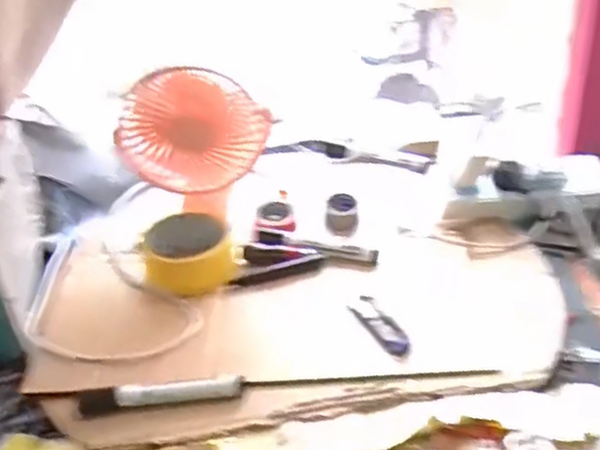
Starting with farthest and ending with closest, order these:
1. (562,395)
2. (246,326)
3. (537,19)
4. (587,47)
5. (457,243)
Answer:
(537,19) > (587,47) > (457,243) > (246,326) > (562,395)

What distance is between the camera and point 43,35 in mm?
948

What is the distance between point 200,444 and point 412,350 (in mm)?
186

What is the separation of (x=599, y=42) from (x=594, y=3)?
0.188 feet

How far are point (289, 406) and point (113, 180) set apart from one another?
0.406 meters

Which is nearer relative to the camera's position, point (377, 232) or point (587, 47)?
point (377, 232)

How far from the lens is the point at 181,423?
0.549 metres

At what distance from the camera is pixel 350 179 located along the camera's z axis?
811mm

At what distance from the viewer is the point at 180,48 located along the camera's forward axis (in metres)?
2.414

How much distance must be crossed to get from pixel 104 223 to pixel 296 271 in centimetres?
23.6

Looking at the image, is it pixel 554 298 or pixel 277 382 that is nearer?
pixel 277 382

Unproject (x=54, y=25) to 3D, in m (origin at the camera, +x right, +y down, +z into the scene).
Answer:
(-0.323, -0.262, 0.947)

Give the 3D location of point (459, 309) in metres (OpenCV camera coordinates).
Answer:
(0.141, 0.074, 0.639)

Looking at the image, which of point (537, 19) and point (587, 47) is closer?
point (587, 47)

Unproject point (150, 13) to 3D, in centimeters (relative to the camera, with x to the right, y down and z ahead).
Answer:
(-47.4, -67.1, 229.0)

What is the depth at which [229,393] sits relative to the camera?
563 mm

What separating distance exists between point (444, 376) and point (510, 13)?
7.959ft

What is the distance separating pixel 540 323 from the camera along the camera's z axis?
61.4cm

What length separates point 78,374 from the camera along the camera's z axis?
0.606 m

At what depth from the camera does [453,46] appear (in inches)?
111.60

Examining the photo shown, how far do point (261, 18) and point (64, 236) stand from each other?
1974 millimetres

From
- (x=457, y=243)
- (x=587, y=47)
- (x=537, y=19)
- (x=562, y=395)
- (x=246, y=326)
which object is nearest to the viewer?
(x=562, y=395)

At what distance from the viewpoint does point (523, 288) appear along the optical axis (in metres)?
0.661
